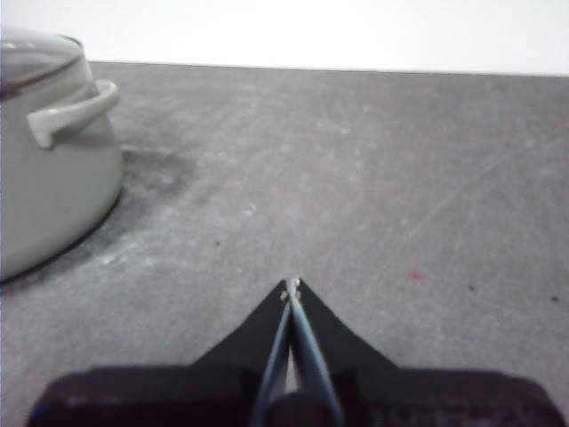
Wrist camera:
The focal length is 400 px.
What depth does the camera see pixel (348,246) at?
323 mm
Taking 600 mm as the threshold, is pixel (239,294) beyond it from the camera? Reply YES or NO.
NO
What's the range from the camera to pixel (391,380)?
56 mm
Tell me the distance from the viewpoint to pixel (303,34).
730 mm
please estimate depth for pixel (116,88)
295 mm
